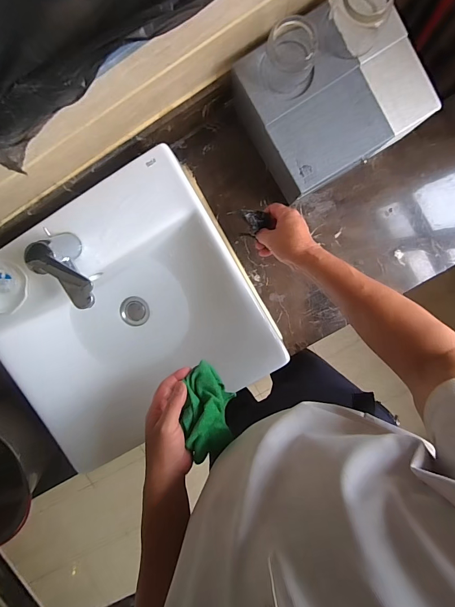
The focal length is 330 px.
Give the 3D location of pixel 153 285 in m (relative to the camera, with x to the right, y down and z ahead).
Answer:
(-0.148, -0.037, 0.660)

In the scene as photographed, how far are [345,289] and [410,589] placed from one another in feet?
1.12

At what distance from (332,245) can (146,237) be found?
368 mm

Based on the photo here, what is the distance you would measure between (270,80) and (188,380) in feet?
1.58

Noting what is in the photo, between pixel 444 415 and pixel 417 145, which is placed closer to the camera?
pixel 444 415

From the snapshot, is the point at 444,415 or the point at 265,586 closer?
the point at 265,586

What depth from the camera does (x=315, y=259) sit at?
1.620 ft

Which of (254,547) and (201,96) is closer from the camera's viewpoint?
(254,547)

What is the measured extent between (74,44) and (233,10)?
0.812 ft

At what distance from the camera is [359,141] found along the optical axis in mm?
517

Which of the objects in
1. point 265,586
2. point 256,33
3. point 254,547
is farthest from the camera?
point 256,33

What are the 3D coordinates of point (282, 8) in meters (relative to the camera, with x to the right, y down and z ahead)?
(0.081, -0.435, 0.487)

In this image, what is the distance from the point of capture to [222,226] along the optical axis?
67.7 cm

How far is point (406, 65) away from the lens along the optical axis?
510 mm

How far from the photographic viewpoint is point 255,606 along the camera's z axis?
0.23 meters

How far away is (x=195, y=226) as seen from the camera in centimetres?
56.0

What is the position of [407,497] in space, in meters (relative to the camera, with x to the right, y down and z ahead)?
(0.132, 0.142, 0.241)

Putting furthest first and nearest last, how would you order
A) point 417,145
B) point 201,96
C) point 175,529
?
point 417,145
point 201,96
point 175,529

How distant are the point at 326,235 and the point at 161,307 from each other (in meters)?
0.36

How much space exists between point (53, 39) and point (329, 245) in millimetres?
535

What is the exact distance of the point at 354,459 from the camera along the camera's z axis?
0.962ft

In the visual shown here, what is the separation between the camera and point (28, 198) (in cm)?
57.6

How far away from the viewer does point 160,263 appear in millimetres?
637
